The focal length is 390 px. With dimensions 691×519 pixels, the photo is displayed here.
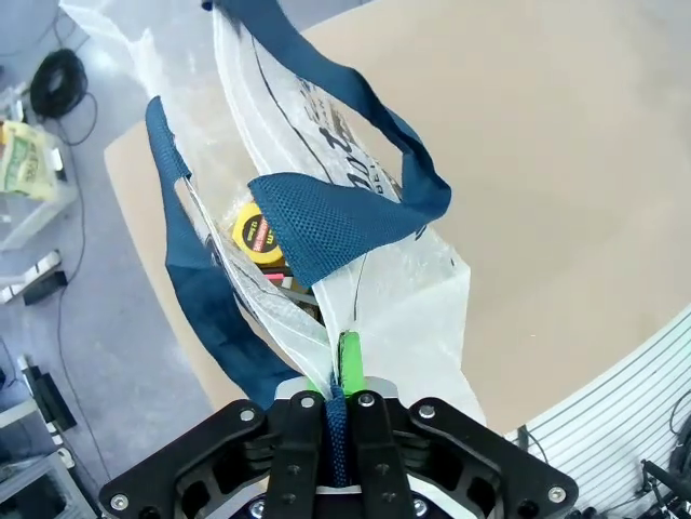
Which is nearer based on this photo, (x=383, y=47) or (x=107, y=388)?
(x=383, y=47)

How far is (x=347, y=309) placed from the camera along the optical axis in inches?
5.56

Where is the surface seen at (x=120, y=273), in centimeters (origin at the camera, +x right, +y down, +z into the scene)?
(-93.7, 3.3, 144.9)

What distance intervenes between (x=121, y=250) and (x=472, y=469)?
166.8cm

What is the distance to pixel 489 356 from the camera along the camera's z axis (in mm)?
459

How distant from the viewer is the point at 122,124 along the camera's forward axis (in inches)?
55.69

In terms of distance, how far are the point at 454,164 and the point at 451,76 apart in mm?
118

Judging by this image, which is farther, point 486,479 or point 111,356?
point 111,356

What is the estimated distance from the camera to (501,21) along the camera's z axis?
43.5 centimetres

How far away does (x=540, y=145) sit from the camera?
44.2 cm

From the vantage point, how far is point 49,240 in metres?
1.467

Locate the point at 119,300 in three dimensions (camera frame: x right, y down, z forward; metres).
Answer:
(-0.949, 0.147, 1.455)

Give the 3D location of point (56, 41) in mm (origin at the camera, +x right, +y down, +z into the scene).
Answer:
(-1504, -1164, 1388)

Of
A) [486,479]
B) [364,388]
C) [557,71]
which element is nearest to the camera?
[486,479]

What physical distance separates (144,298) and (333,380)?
1551 millimetres

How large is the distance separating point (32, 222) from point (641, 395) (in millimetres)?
2197

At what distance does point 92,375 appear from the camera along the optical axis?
58.40 inches

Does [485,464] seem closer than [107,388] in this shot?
Yes

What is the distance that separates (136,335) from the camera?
4.774ft

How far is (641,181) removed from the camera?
1.423 ft

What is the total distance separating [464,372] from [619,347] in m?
0.238

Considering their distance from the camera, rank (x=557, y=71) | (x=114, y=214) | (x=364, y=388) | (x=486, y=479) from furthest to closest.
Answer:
(x=114, y=214)
(x=557, y=71)
(x=364, y=388)
(x=486, y=479)

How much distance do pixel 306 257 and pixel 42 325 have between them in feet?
6.637
